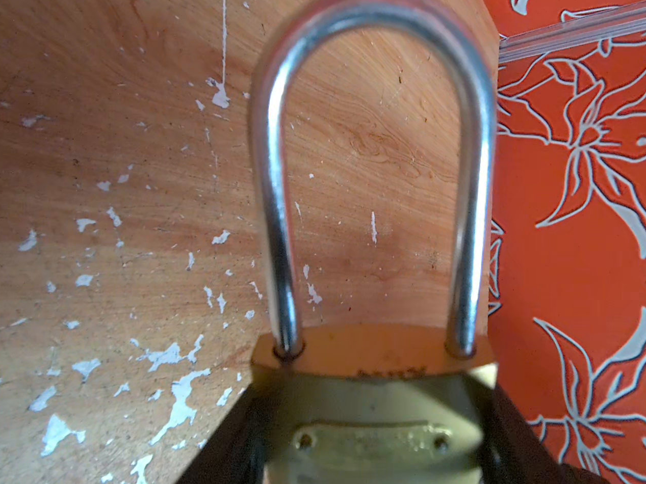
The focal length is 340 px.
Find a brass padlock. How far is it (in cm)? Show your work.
Position in the image: (377, 396)
Endpoints: (263, 248), (488, 247)
Size in the image = √((488 − 263)² + (248 − 247)²) = 225 px
Real size ≈ 4.8 cm
Depth = focal length × real size / size in the image = 340 × 4.8 / 225 = 7.3 cm
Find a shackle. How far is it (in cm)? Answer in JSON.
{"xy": [380, 5], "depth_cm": 5.8}
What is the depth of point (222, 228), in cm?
20.1
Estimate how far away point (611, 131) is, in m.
0.622
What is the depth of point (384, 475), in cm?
7.7
